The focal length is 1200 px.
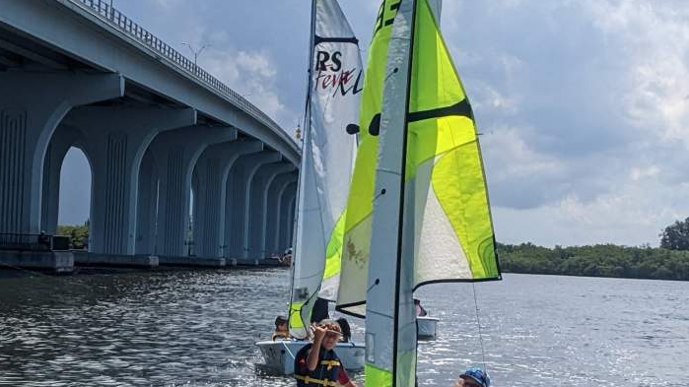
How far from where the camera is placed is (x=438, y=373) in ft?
93.6

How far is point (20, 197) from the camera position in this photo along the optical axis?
233 feet

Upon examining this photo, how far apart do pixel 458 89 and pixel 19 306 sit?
28.8 metres

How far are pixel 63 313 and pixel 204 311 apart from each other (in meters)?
7.68

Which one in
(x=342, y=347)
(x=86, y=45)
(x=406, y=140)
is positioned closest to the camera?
(x=406, y=140)

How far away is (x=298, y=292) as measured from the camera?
2730cm

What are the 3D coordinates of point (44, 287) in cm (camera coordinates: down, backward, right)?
(418, -5257, -1339)

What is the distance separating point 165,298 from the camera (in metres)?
51.5

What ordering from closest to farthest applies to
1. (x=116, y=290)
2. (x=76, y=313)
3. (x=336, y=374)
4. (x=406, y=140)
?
1. (x=406, y=140)
2. (x=336, y=374)
3. (x=76, y=313)
4. (x=116, y=290)

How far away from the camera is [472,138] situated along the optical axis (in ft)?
47.3

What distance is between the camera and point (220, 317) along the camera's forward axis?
1660 inches

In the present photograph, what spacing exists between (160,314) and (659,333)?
22940 mm

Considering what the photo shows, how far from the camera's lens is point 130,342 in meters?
30.4

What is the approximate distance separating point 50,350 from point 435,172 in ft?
50.7

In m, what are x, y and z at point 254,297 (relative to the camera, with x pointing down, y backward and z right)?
(5.09, -58.05, -4.37)

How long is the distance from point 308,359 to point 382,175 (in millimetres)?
4017

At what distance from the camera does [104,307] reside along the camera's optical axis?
42.3 meters

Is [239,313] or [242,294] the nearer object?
[239,313]

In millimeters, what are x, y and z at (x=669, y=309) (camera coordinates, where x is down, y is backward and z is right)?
(7809, -81771, 21622)

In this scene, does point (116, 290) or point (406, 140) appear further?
point (116, 290)

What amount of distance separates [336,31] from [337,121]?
9.61 feet

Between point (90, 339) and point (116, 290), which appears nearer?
point (90, 339)

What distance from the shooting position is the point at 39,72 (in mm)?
71332
